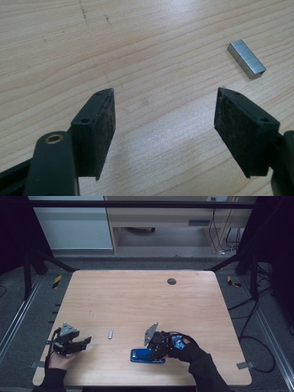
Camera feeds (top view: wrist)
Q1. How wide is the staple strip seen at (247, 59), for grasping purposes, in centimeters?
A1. 1.6 cm

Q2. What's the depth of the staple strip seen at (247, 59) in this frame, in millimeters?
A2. 159 mm

